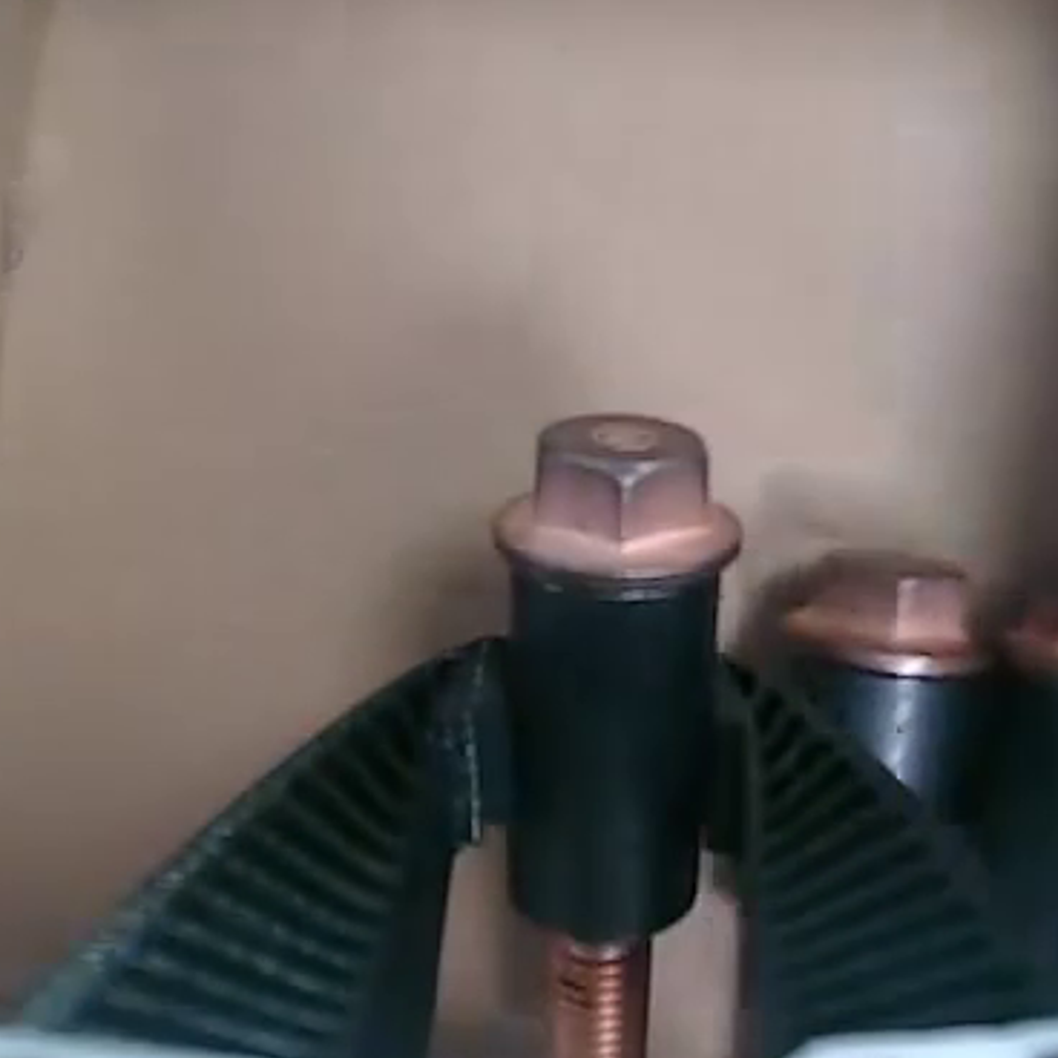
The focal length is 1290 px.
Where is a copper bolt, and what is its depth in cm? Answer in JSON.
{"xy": [599, 978], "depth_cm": 13.3}
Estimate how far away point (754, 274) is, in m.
0.15
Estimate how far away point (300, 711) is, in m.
0.16
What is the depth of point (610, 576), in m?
0.12
